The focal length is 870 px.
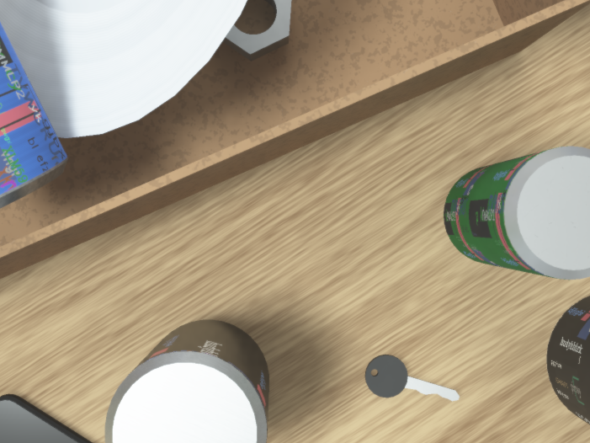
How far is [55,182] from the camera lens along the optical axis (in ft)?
1.535

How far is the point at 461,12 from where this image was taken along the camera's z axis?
1.549 feet

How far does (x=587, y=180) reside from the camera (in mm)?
342

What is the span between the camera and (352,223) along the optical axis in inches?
18.67

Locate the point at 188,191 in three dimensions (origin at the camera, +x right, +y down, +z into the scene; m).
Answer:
(-0.053, -0.015, 0.438)

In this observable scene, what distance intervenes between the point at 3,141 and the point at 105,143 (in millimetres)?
141

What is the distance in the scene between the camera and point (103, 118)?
0.361 m

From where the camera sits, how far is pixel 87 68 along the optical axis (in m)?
0.373

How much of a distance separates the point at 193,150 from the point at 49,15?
11.0 centimetres

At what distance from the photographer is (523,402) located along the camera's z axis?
1.562 feet

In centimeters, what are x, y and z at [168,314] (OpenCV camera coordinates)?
(-6.8, 5.0, 47.2)

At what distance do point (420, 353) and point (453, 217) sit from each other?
0.265 ft

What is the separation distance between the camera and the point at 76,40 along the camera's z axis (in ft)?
1.248
